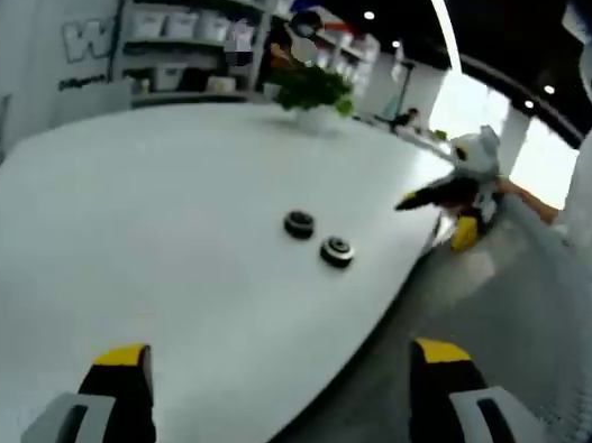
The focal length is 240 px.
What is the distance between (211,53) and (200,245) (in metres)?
2.073

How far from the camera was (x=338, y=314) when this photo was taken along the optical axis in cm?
22.5

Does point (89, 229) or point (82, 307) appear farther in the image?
point (89, 229)

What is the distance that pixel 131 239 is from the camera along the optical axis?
9.68 inches

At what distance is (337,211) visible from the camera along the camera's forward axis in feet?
1.312

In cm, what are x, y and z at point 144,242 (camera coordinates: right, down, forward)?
(-18.3, 2.4, 24.8)

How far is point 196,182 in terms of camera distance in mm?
393

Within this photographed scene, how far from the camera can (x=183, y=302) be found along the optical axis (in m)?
0.197

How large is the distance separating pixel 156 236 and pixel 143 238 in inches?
0.72

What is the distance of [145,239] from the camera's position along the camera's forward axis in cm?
25.2

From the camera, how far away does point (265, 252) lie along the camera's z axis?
27.9cm

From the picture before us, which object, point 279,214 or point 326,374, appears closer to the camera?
point 326,374

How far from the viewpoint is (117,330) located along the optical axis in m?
0.150

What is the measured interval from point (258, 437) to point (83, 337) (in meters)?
0.173

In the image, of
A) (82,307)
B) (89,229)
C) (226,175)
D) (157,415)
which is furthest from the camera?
(226,175)

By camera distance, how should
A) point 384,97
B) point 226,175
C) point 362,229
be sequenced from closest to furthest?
point 362,229 → point 226,175 → point 384,97

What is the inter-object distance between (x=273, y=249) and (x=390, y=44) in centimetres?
520.5

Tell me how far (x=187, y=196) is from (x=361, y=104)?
4978 mm

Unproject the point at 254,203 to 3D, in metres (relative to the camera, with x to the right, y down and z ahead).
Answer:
(-0.064, -0.028, 0.368)

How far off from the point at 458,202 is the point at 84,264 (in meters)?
0.516

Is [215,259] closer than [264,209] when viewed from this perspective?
Yes

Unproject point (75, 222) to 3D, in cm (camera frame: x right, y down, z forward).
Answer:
(-32.1, -0.5, 24.0)

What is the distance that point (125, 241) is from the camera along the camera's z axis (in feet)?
0.786
